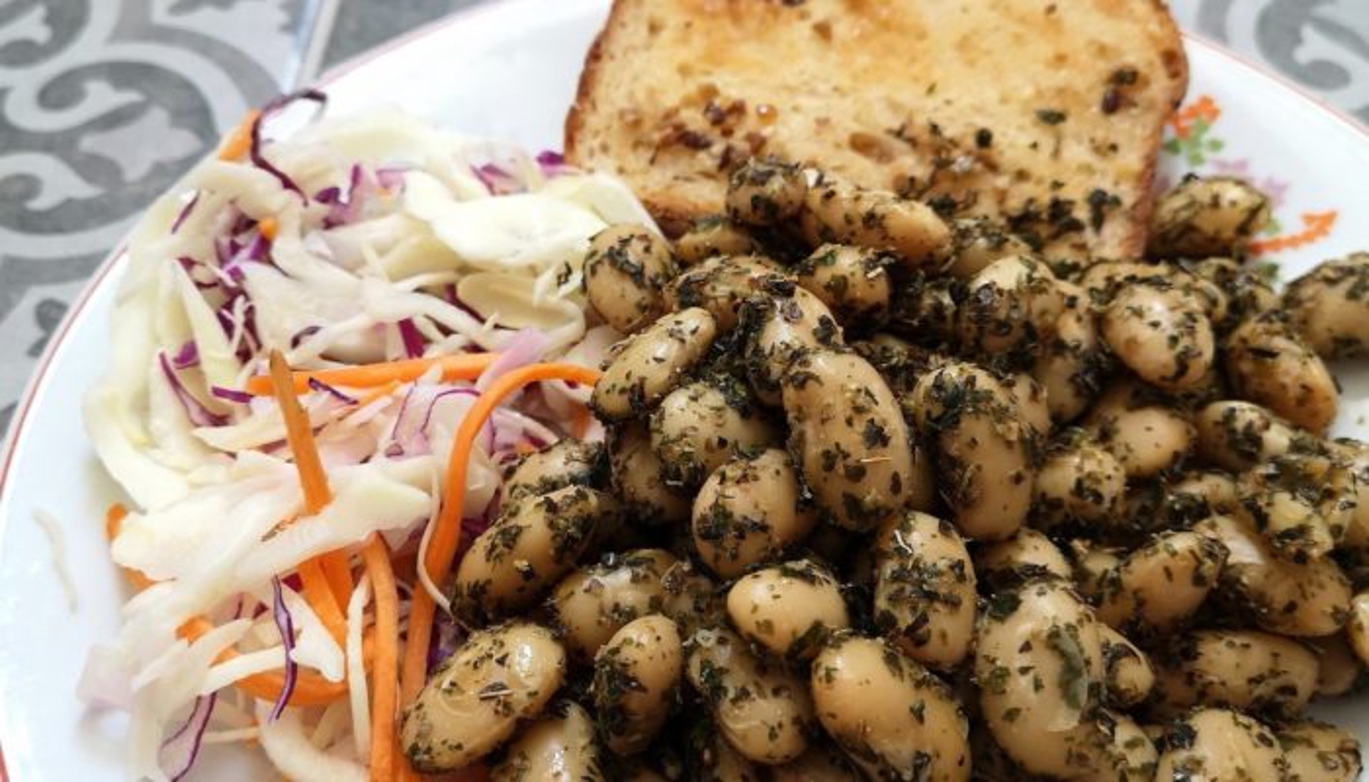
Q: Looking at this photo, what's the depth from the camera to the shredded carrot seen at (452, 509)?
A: about 24.8 cm
